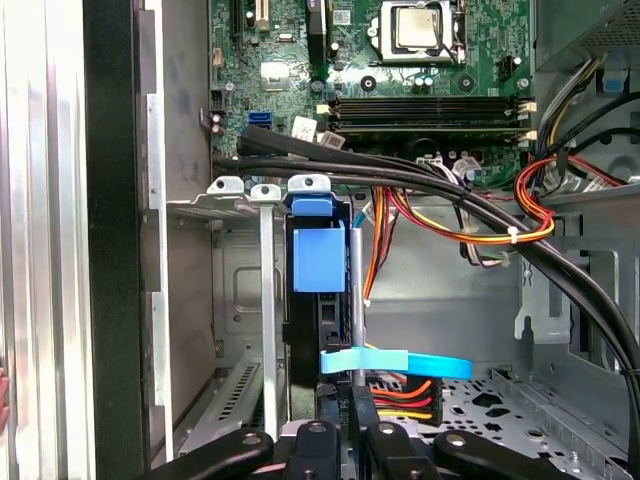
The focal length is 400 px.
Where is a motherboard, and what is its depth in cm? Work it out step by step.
Location: (412, 79)
Edge pixels: (211, 93), (530, 93)
Size in pixels = 530 - 211 = 319 px
Real size ≈ 24.4 cm
Distance = focal length · real size / size in pixels = 400 · 24.4 / 319 = 30.6 cm
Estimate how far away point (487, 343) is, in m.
0.322
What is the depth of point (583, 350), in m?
0.309
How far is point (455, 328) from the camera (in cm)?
32.2
